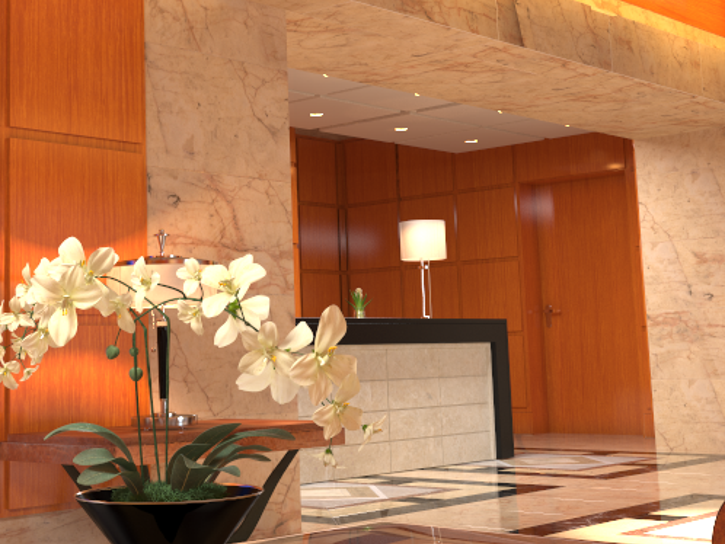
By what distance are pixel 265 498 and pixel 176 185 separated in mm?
1612

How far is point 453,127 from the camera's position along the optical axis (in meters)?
12.0

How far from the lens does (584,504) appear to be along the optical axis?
7.69m

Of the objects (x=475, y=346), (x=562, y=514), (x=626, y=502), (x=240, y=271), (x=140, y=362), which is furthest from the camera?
(x=475, y=346)

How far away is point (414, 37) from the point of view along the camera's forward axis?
761cm

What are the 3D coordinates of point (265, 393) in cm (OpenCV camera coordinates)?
(-49, 61, 656)

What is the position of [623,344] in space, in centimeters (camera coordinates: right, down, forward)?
(268, 73, 1372)

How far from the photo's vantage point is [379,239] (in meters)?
15.3

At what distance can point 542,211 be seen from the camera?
14360mm

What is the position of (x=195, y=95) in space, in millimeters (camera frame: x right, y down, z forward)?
(-824, -875, 6312)

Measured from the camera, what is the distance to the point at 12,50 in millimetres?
5412

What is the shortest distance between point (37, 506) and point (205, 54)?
7.76 feet

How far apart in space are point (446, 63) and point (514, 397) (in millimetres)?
6450

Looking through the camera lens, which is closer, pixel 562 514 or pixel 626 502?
pixel 562 514

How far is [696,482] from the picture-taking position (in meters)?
8.82

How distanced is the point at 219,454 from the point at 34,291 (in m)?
0.48

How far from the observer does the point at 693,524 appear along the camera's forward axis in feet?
22.1

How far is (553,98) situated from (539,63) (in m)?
1.24

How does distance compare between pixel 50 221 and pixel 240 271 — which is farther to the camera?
pixel 50 221

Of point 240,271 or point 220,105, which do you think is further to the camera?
point 220,105

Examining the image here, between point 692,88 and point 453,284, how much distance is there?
17.3ft

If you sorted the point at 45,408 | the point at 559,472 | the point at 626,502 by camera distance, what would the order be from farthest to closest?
the point at 559,472 > the point at 626,502 > the point at 45,408

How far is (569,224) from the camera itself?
46.4ft
